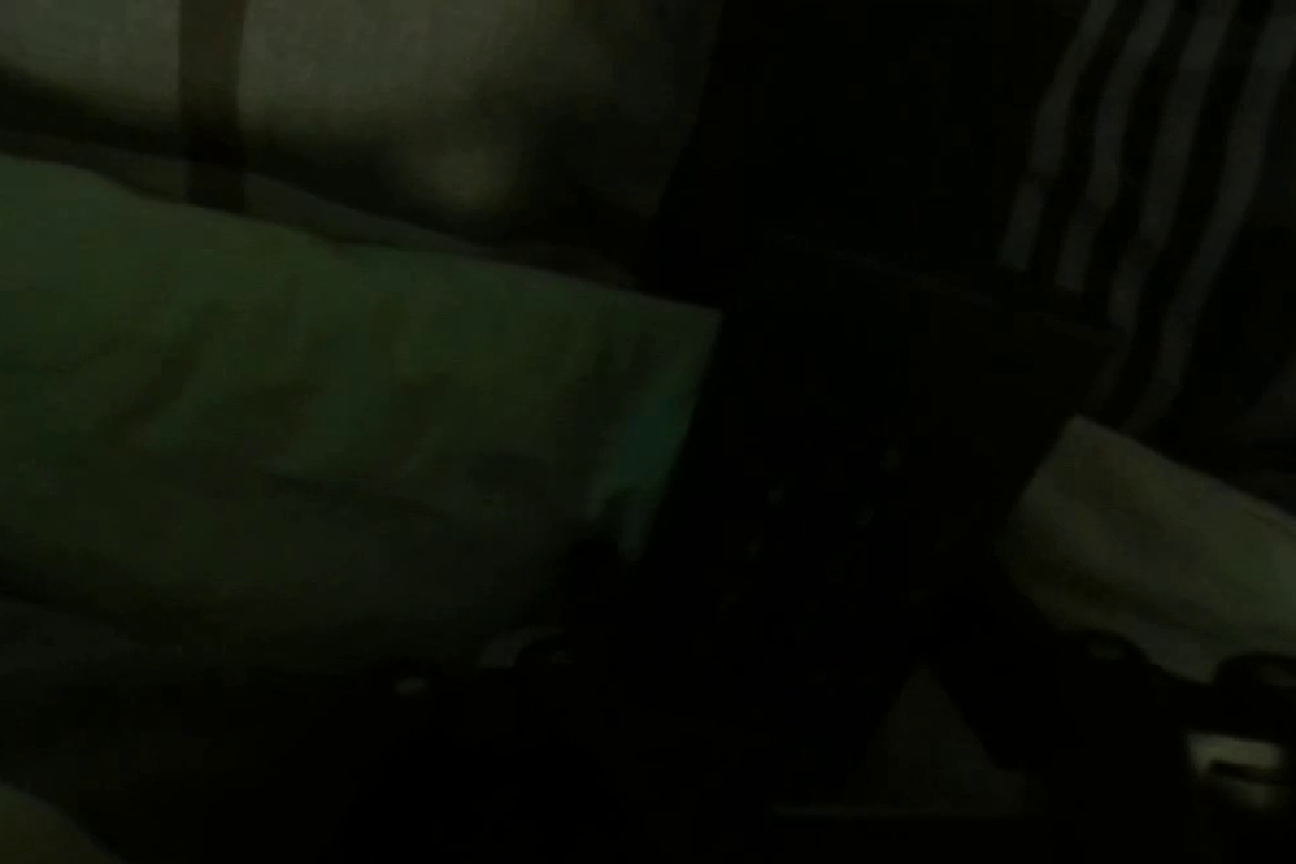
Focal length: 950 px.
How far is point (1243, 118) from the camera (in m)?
0.17
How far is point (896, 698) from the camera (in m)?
0.15
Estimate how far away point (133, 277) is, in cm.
14.4
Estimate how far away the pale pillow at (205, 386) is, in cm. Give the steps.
Physical size ≈ 6.8 cm
Endpoints: (153, 628), (242, 220)
Size in the image = √((242 - 153)² + (628 - 220)²) = 418 px
Depth = focal length · physical size / size in the image = 950 · 6.8 / 418 = 15.5 cm
